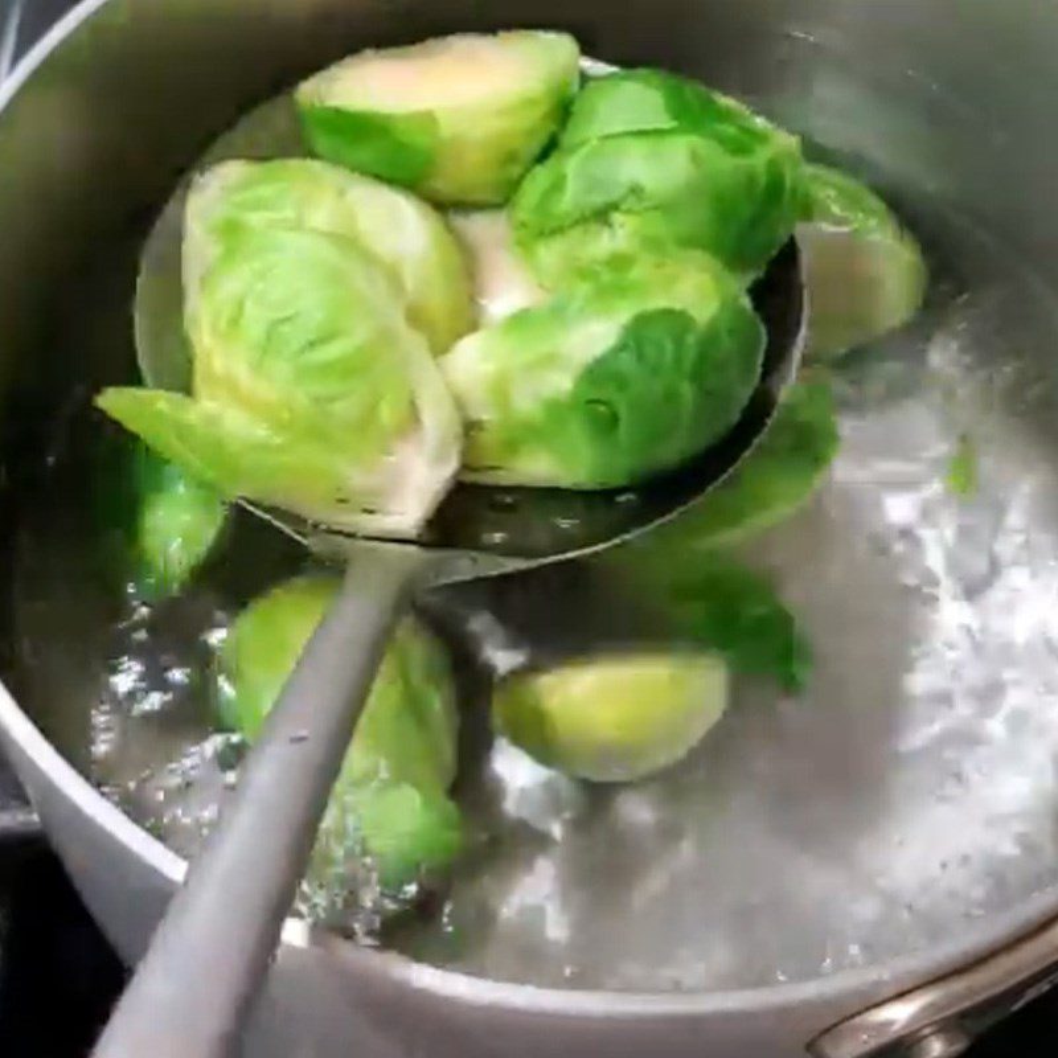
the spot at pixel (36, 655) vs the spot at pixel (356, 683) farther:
the spot at pixel (36, 655)
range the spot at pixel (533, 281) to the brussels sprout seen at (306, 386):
4.4 centimeters
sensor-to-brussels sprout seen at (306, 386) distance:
32.1 centimeters
